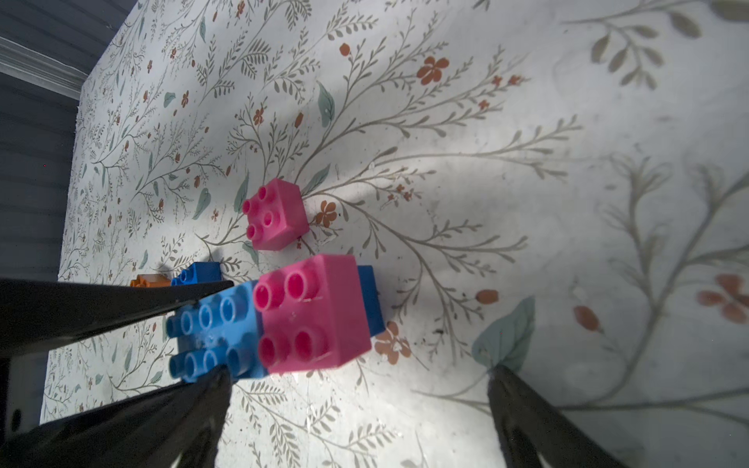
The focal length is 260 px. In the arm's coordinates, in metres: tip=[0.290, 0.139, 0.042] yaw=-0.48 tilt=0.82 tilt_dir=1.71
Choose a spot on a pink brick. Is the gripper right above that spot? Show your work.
Pink brick: pixel (308, 301)
Going straight down, the gripper lands at: (403, 356)
Error right in the image ≈ -0.006 m
Error up in the image ≈ 0.027 m
Image right, in the arm's axes = (cos(yaw), sin(yaw)) = (cos(-0.48), sin(-0.48)) = (0.887, -0.462)
Image up, in the arm's axes = (-sin(yaw), cos(yaw)) = (0.462, 0.887)
Move = error right · image right + error up · image up = -0.006 · (0.887, -0.462) + 0.027 · (0.462, 0.887) = (0.007, 0.027) m
New position = tip + move = (0.290, 0.139) + (0.007, 0.027) = (0.297, 0.166) m
Length of the move = √(0.007² + 0.027²) = 0.028 m
Lined up (within 0.02 m)? 0.028 ≥ 0.02, so no
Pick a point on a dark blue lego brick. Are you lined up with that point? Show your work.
Dark blue lego brick: pixel (204, 272)
Going straight down, the gripper lands at: (403, 356)
Error right in the image ≈ -0.159 m
Error up in the image ≈ 0.038 m
Image right, in the arm's axes = (cos(yaw), sin(yaw)) = (cos(-0.48), sin(-0.48)) = (0.887, -0.462)
Image up, in the arm's axes = (-sin(yaw), cos(yaw)) = (0.462, 0.887)
Move = error right · image right + error up · image up = -0.159 · (0.887, -0.462) + 0.038 · (0.462, 0.887) = (-0.123, 0.107) m
New position = tip + move = (0.290, 0.139) + (-0.123, 0.107) = (0.167, 0.246) m
Length of the move = √((-0.123)² + 0.107²) = 0.163 m
Lined up (within 0.02 m)? 0.163 ≥ 0.02, so no
